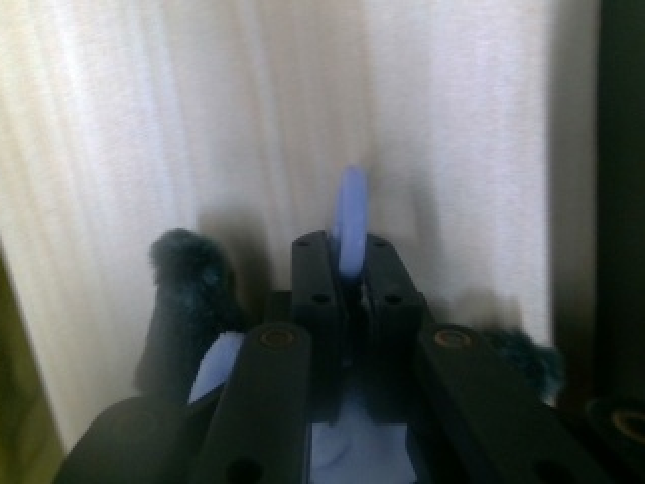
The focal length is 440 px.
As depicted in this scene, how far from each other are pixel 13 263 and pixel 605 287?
155 millimetres

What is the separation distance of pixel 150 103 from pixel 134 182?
0.020m

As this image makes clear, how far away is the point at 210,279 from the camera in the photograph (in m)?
0.091

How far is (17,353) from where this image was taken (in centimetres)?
19.0

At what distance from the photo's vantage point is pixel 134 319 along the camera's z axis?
0.400 ft

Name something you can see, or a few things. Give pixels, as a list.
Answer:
- thin pale-blue ring [351,216]

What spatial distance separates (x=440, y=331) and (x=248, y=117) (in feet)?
0.212

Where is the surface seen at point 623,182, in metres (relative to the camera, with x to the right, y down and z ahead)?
(0.064, -0.013, 0.095)

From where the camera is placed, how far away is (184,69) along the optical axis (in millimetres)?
102

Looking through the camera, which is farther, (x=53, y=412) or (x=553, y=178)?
(x=53, y=412)

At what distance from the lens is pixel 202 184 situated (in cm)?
10.9

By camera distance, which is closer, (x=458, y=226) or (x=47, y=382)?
(x=458, y=226)

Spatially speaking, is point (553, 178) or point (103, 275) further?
point (103, 275)

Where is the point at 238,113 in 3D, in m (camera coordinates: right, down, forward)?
(-0.020, -0.030, 0.103)

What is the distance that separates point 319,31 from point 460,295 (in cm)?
6.9

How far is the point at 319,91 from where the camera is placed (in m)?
0.099

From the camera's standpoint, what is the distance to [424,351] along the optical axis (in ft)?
0.225

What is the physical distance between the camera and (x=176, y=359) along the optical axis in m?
0.092
